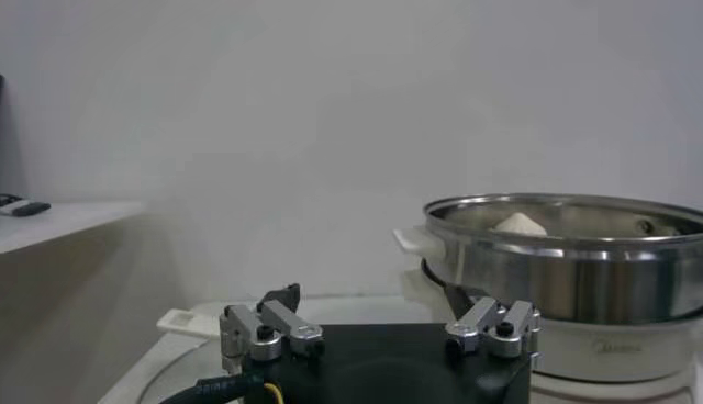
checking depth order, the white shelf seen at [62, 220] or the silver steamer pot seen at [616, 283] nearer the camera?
the silver steamer pot
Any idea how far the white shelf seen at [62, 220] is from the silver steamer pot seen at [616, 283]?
668 mm
